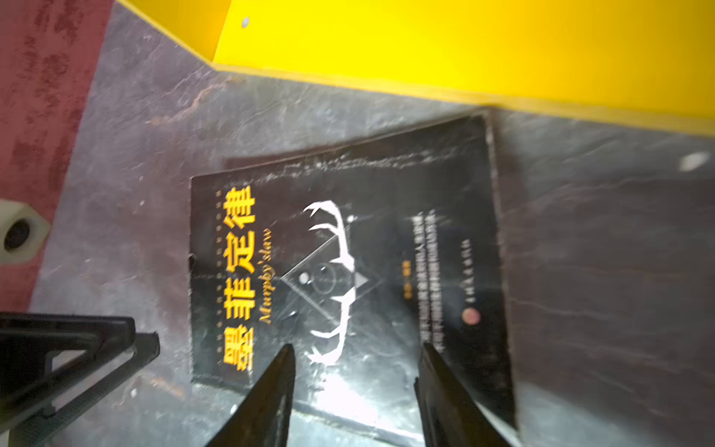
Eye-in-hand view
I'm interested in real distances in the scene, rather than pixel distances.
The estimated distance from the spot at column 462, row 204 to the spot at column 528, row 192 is 3.3cm.
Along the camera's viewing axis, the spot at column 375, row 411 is 13.0cm out.
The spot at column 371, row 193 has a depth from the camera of 13.9cm.
